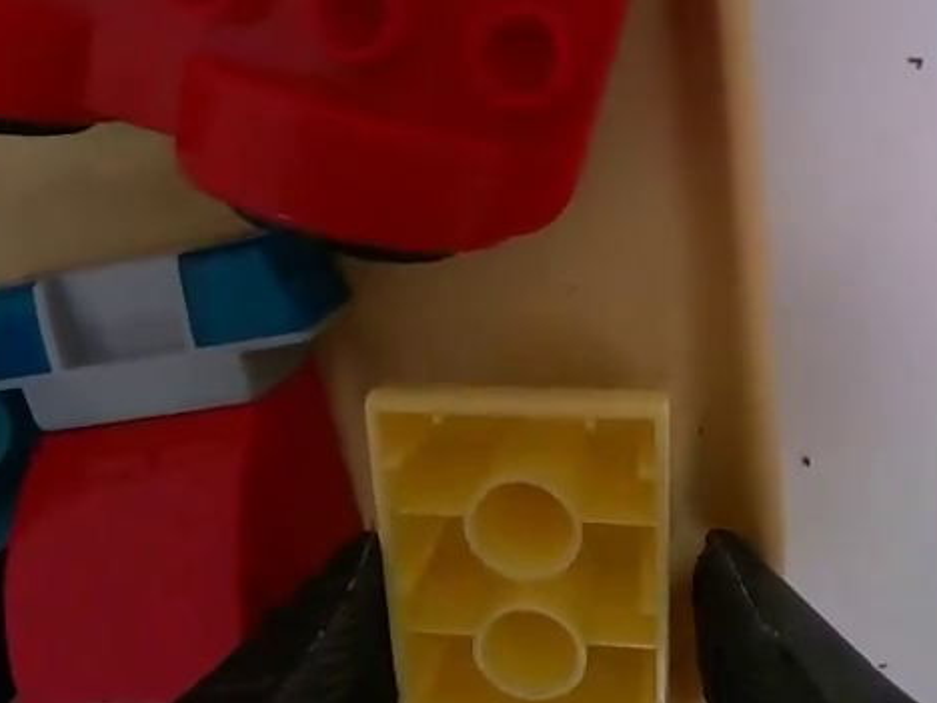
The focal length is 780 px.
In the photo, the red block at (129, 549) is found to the left of the gripper.
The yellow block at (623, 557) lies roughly 0.5 inches from the fingertips.
